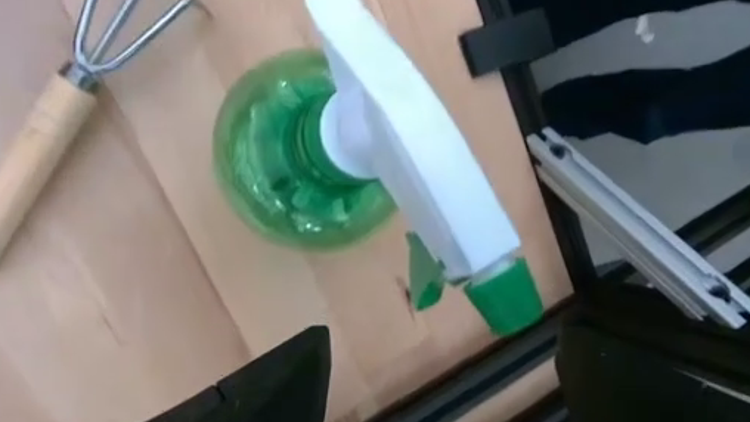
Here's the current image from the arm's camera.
If the small hand rake at (37, 146) were moved to the opposite side of the gripper, would it then be to the right of the gripper from the camera's view?
Yes

Which side of the small hand rake at (37, 146) would you tap to send it toward the middle of the picture, right or left?
Left

